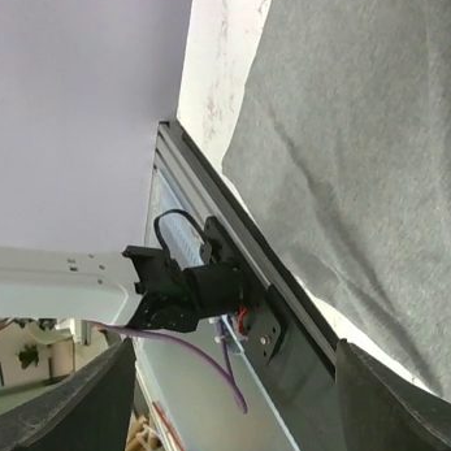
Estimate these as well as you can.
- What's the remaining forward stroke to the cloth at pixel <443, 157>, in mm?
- 192 millimetres.
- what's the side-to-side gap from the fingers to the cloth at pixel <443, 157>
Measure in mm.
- Right by 134 millimetres.
